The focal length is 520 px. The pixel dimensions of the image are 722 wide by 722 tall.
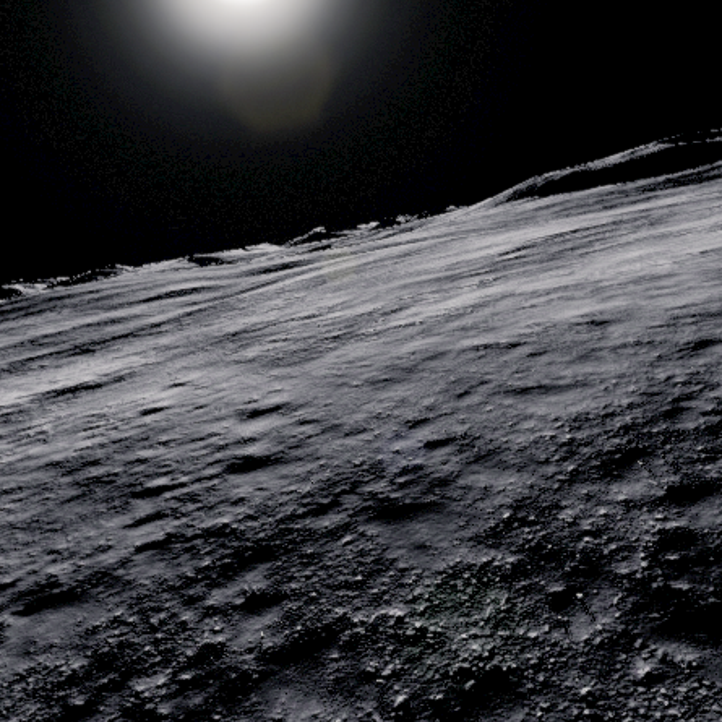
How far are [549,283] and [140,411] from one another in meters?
15.4

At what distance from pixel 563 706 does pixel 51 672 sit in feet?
21.0

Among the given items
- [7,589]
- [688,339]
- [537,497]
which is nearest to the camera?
[537,497]

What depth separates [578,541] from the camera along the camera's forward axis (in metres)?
6.55

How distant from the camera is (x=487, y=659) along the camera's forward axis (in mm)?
5446

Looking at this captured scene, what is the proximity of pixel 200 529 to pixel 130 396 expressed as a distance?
1353 cm

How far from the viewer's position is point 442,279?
27768 millimetres

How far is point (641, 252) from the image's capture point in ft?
67.5

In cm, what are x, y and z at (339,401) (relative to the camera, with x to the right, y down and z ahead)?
(-53, 102, 1322)

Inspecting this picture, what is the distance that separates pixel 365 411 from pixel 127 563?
5628 millimetres

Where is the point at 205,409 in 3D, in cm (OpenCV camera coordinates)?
(-474, 147, 1594)

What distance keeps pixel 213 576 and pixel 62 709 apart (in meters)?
2.27

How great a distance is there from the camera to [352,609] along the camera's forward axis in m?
6.59

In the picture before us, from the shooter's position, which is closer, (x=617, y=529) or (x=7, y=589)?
(x=617, y=529)

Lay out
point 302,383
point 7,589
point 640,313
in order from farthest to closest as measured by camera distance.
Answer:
point 302,383, point 640,313, point 7,589

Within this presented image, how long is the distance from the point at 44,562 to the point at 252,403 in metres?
6.56

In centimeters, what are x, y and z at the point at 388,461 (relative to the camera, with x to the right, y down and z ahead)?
(51, 184, 963)

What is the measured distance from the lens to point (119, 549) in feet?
31.0

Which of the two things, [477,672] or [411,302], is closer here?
[477,672]

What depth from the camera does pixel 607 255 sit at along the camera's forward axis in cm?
2180

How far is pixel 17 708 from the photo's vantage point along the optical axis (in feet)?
21.6

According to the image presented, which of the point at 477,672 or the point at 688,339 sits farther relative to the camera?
the point at 688,339

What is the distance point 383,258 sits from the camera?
50.2m
